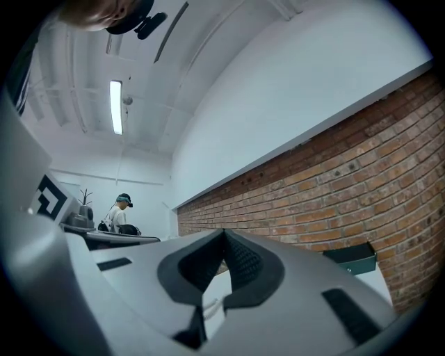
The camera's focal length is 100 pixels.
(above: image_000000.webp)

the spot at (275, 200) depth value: 0.7 meters
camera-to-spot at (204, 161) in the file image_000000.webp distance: 1.3 meters
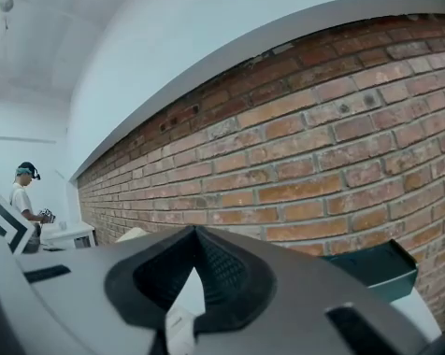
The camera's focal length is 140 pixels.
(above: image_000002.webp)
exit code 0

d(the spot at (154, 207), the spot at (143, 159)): 0.3 meters
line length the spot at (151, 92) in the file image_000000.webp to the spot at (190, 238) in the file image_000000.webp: 2.6 meters
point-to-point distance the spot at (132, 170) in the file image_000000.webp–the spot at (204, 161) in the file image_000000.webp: 2.7 meters
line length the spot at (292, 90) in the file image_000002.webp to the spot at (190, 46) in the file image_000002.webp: 0.3 meters
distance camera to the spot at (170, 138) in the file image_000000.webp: 2.7 meters
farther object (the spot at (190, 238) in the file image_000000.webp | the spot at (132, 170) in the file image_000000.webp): The spot at (132, 170) in the file image_000000.webp
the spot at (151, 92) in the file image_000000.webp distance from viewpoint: 1.5 meters
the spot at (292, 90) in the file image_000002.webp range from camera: 0.4 meters
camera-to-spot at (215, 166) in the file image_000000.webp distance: 1.0 meters
